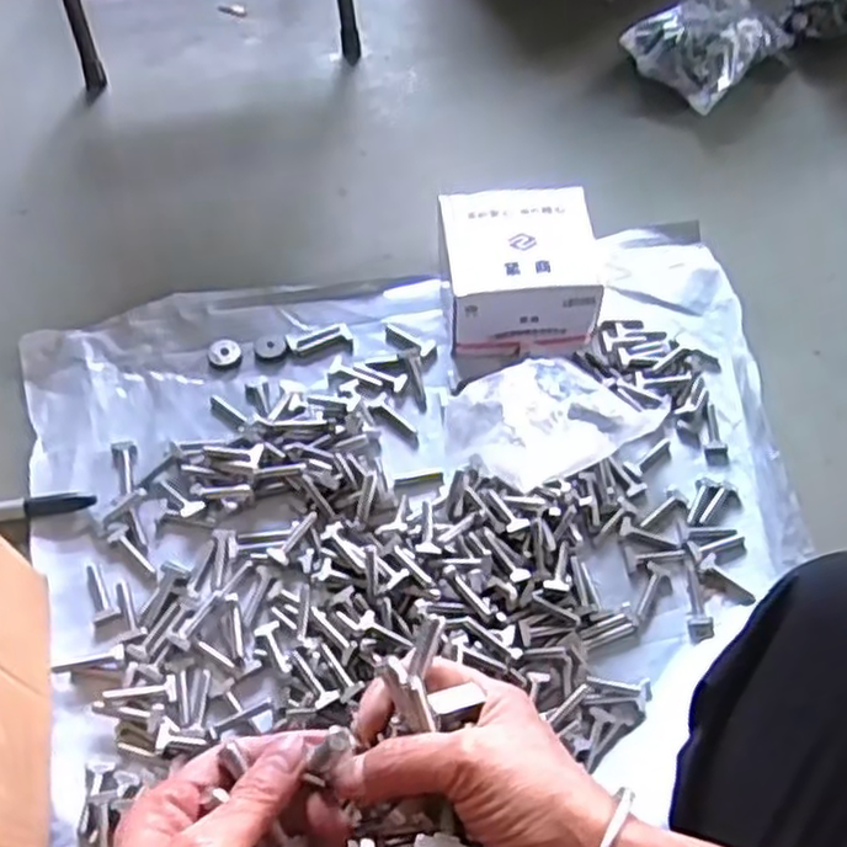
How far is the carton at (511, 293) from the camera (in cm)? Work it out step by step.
Edge pixels: (492, 190), (492, 369)
Actual span: about 17.7 cm
Apparent span = 369 - 190 = 179 px
Focal length: about 870 px
Distance from the camera = focal length * actual span / apparent span = 870 * 17.7 / 179 = 86.0 cm
